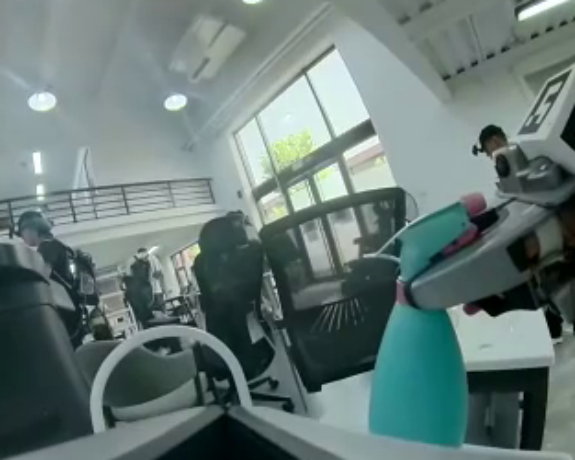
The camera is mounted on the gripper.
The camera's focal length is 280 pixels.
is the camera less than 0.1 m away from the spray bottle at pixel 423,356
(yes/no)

no

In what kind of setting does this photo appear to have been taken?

A bright indoor workspace with high ceilings

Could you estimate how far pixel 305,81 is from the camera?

Around 5.49 m.

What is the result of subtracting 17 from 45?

The result is 28.

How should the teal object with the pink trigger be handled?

It should be gripped firmly around the neck and kept upright, without squeezing the trigger unintentionally.

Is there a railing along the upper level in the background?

Yes, there is.

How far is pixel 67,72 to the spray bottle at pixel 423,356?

They're about 6.86 m apart.

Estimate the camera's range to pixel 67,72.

Looks like 4.20 m.

